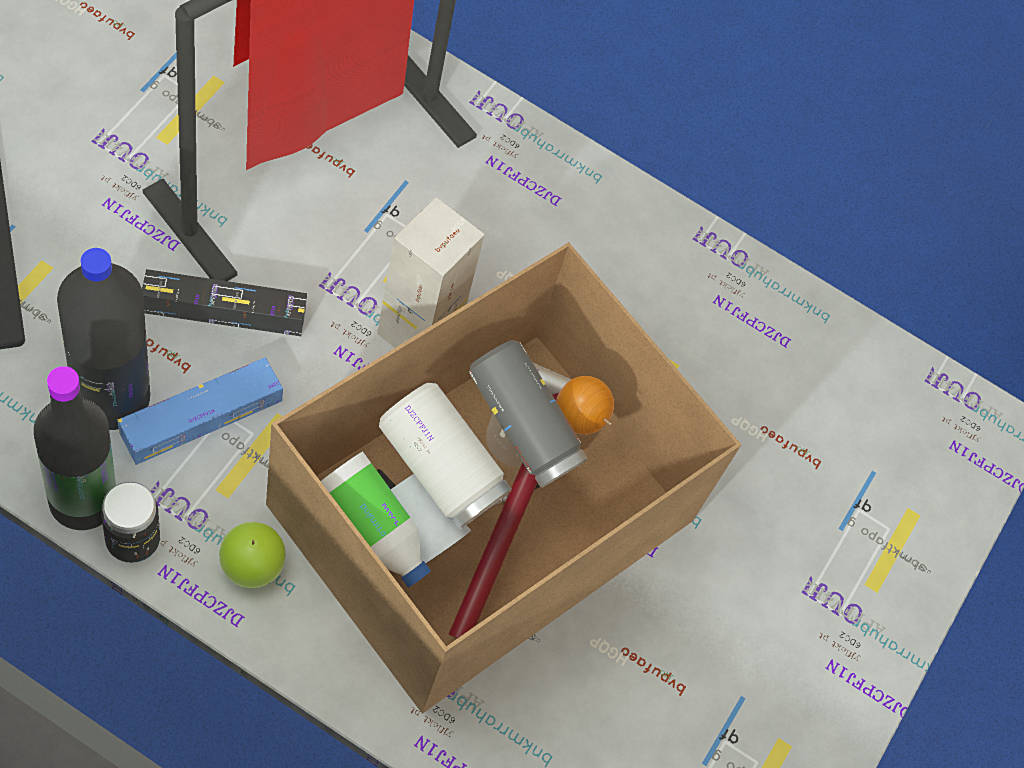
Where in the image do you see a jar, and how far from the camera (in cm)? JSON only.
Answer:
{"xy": [527, 412], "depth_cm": 189.2}

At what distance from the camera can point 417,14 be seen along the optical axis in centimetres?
341.0

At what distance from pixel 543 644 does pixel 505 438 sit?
238mm

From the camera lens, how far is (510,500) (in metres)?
1.978

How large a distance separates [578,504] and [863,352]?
43.6 centimetres

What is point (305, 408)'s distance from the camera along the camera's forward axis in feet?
6.067

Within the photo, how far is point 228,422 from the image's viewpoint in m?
2.056

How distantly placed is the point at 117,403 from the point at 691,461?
647 mm

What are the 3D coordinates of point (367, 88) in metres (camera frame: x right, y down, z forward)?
(-0.173, -0.353, 2.122)

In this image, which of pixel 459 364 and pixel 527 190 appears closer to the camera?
pixel 459 364

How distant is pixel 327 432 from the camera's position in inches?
76.89

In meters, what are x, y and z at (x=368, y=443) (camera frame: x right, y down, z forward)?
(-0.168, 0.070, 2.075)

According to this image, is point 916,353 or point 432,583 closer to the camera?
point 432,583

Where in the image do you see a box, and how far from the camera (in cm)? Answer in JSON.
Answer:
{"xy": [200, 410], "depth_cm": 202.6}

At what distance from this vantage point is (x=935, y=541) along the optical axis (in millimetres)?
2132

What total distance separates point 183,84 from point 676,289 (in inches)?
27.16

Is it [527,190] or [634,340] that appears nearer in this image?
[634,340]

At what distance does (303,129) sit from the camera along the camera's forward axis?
2094 mm

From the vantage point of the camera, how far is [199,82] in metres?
2.267
